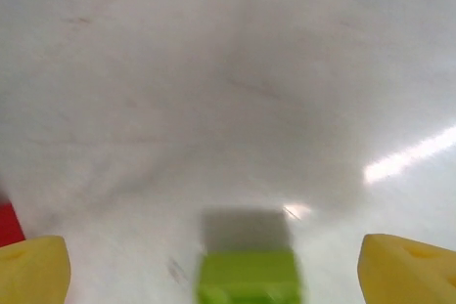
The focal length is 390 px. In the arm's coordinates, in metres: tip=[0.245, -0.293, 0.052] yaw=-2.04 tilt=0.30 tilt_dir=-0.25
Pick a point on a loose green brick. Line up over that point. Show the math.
Loose green brick: pixel (250, 300)
Where the gripper would land: (219, 199)
Gap right in the image ≈ 0.010 m
Gap up in the image ≈ -0.023 m
Image right, in the arm's axes = (cos(yaw), sin(yaw)) = (cos(-2.04), sin(-2.04)) = (-0.452, -0.892)
Image up, in the arm's axes = (-sin(yaw), cos(yaw)) = (0.892, -0.452)
Move = gap right × image right + gap up × image up = 0.010 × (-0.452, -0.892) + (-0.023) × (0.892, -0.452) = (-0.025, 0.001) m
New position = tip + move = (0.245, -0.293) + (-0.025, 0.001) = (0.220, -0.292) m
Length of the move = √((-0.025)² + 0.001²) = 0.025 m
Already lined up (within 0.02 m)? 0.025 ≥ 0.02, so no
